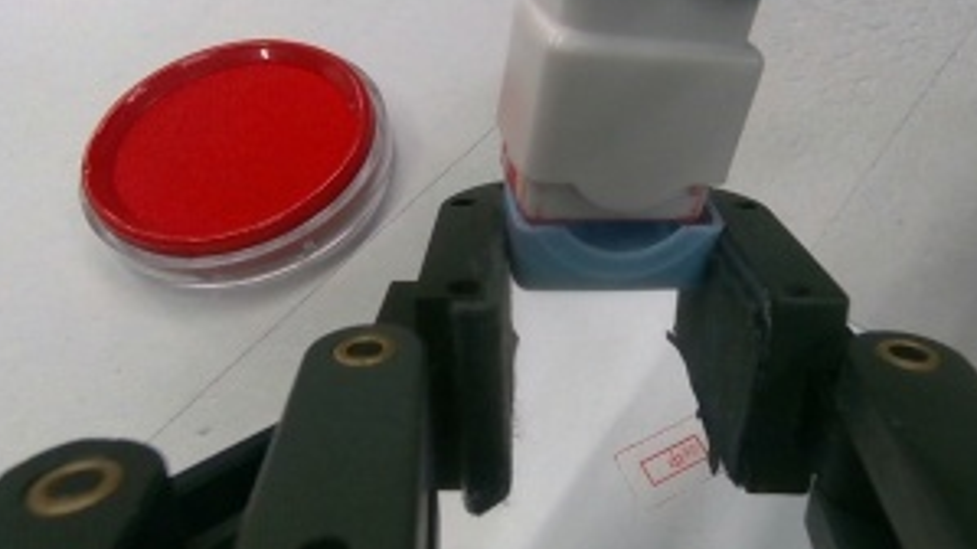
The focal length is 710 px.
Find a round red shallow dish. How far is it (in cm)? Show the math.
Pixel: (240, 142)
Edge pixels: (82, 192), (380, 133)
Size in pixels = √((380 - 82)² + (192 - 133)²) = 304 px
Real size ≈ 7.4 cm
Depth = focal length × real size / size in pixels = 710 × 7.4 / 304 = 17.3 cm
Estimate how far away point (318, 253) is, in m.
0.179
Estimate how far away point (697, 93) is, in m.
0.082
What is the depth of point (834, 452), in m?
0.079
